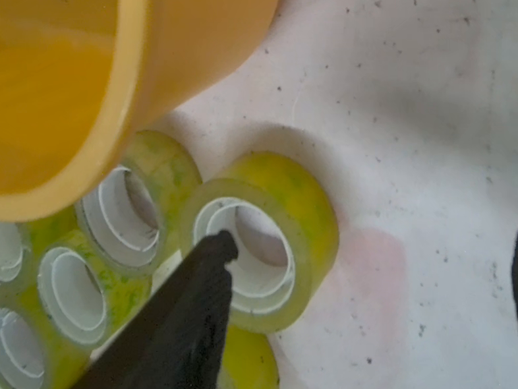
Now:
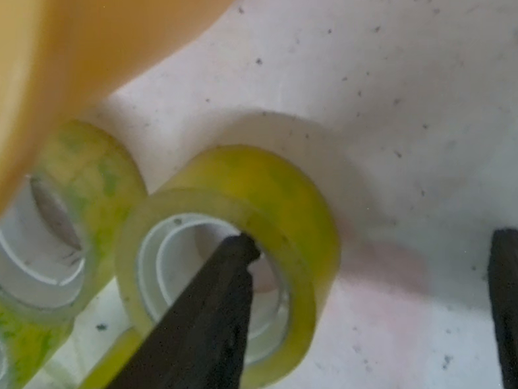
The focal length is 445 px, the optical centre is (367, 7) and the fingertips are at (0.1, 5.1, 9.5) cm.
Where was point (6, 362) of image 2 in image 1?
[106, 308]
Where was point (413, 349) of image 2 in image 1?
[395, 318]
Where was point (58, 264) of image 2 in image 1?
[142, 237]
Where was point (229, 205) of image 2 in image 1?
[254, 192]
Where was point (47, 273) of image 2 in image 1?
[134, 243]
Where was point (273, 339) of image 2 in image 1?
[284, 295]
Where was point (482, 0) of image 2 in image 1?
[431, 44]
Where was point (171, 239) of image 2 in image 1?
[215, 217]
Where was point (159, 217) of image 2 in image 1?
[208, 199]
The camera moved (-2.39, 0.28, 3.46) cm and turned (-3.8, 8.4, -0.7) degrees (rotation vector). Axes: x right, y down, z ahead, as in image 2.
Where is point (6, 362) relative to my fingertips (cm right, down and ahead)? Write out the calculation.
Same point in image 1: (106, 308)
Lens distortion: small
With the camera's turn undone = (106, 308) rotated by (3.8, -8.4, 0.7) degrees = (20, 291)
Disparity in y = 291 − 362 = -71 px
Pixels from centre = 291 − 7 = 284 px
Depth = (focal length × move down − pixels from centre × move ahead) / disparity = (445 × 0.28 − 284 × 3.46) / (-71) = (124.6 − 982.64) / (-71) = -858.04 / (-71) = 12.1 cm
Right of the camera ≈ -9.9 cm
Down from the camera ≈ 9.1 cm
Offset = (right, down, depth) − fingertips = (-9.9, 9.1, 12.1) − (0.1, 5.1, 9.5) = (-10.0, 4.0, 2.6) cm
Between the fingers? no
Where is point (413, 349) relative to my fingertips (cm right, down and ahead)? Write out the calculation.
Same point in image 1: (395, 318)
Lens distortion: small
With the camera's turn undone = (395, 318) rotated by (3.8, -8.4, 0.7) degrees = (326, 276)
Disparity in x = 326 − 413 = -87 px
Pixels from centre = 326 − 367 = -41 px
Depth = (focal length × move right − pixels from centre × move ahead) / disparity = (445 × (-2.39) − (-41) × 3.46) / (-87) = (-1063.55 − (-141.86)) / (-87) = -921.69 / (-87) = 10.6 cm
Right of the camera ≈ 1.1 cm
Down from the camera ≈ 7.6 cm
Offset = (right, down, depth) − fingertips = (1.1, 7.6, 10.6) − (0.1, 5.1, 9.5) = (1.0, 2.5, 1.1) cm
Between the fingers? no
